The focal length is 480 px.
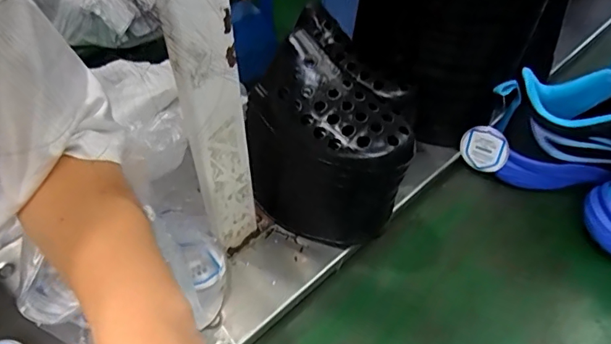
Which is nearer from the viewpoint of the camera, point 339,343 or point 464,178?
point 339,343

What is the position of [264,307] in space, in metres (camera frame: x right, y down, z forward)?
(-0.035, 0.113, 0.394)

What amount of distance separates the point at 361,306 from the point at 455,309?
7.9cm

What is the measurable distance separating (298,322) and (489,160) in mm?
262

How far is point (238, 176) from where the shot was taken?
384 mm

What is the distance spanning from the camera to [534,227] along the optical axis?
475mm

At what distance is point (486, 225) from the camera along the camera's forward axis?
477mm

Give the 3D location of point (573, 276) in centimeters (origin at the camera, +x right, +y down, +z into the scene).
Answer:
(23.7, 9.3, 43.4)

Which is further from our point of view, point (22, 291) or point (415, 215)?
point (415, 215)

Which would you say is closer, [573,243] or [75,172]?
[75,172]

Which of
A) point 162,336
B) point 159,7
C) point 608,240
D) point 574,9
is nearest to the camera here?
point 162,336

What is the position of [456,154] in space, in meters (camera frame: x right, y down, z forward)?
(0.161, -0.018, 0.519)

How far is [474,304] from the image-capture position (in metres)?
0.412

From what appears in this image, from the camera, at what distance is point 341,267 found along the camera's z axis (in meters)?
0.437

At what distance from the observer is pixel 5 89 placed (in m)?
0.242

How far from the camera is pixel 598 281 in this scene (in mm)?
431

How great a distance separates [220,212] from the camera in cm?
39.4

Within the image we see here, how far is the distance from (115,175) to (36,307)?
0.508 feet

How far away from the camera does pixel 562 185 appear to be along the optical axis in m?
0.497

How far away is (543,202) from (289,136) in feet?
0.921

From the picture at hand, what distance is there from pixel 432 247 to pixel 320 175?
0.479 feet

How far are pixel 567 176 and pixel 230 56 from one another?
36.6cm

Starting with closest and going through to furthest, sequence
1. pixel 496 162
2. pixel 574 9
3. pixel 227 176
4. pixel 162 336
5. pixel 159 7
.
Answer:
pixel 162 336
pixel 159 7
pixel 227 176
pixel 496 162
pixel 574 9
